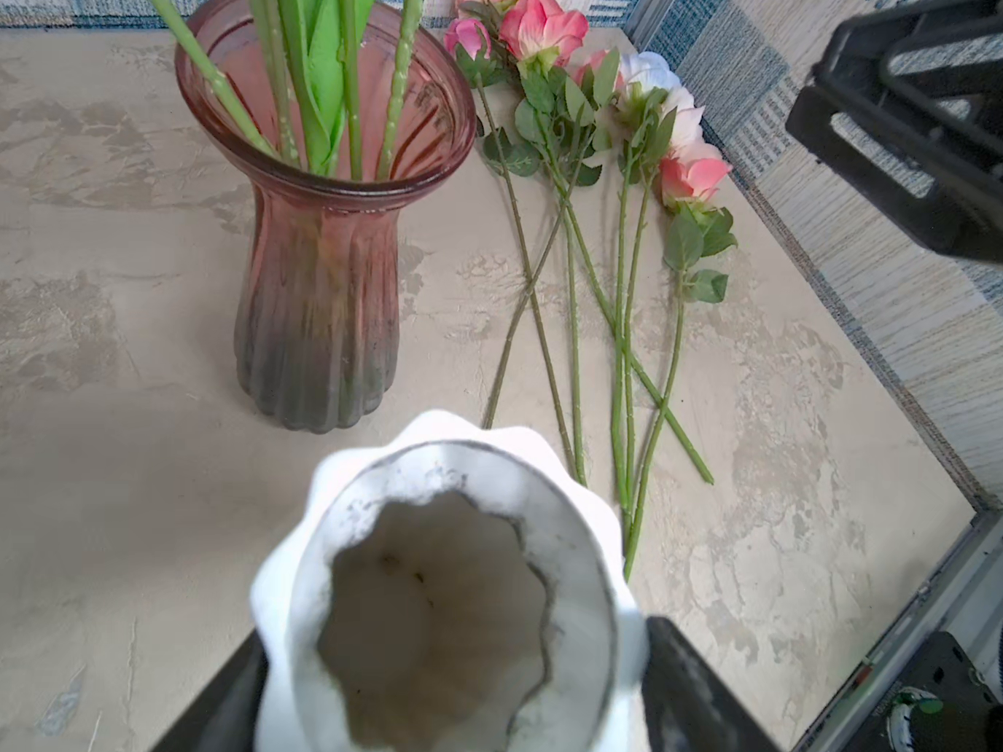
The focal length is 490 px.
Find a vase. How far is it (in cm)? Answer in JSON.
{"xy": [319, 295], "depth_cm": 22.5}
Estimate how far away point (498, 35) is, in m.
0.524
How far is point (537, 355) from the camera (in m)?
0.416
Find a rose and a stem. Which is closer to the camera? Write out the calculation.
Rose: pixel (542, 30), depth ≈ 50.0 cm
Stem: pixel (411, 12), depth ≈ 17.8 cm
Compare the depths: 17.8 < 50.0
Closer: stem
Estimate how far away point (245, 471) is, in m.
0.309
